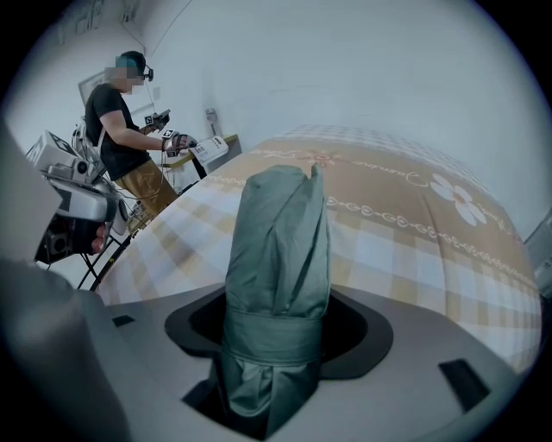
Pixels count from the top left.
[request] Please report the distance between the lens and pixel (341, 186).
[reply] 7.8 inches.
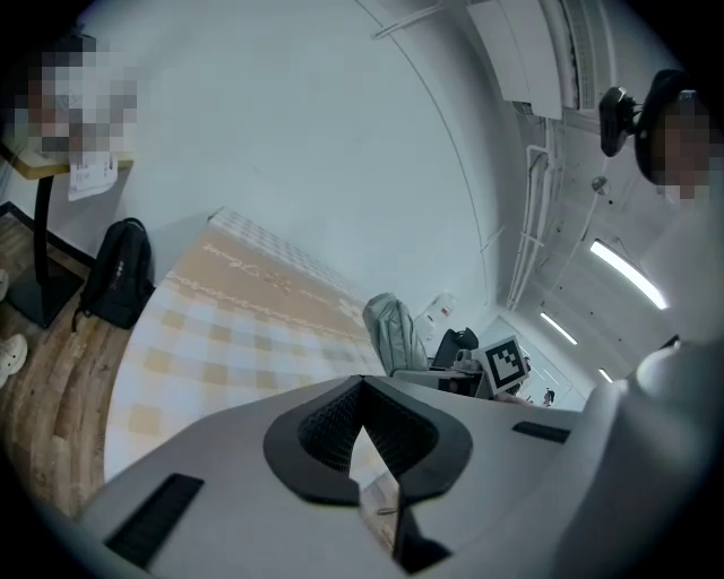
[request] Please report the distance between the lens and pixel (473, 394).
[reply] 7.2 inches.
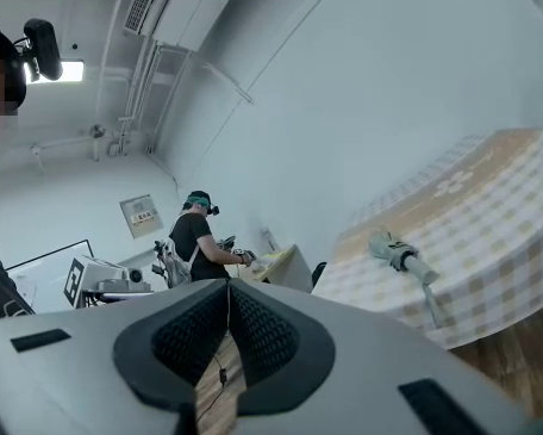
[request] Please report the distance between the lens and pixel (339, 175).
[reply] 54.2 inches.
